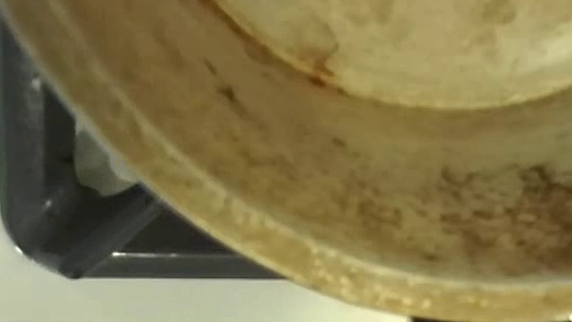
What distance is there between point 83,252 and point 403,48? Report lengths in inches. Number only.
3.9
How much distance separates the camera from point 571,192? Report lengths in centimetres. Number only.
13.3
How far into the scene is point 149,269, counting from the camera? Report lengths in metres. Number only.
0.227
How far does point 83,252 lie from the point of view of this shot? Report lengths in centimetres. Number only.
20.2
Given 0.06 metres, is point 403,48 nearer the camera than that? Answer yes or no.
No.
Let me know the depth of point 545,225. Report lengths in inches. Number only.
5.0
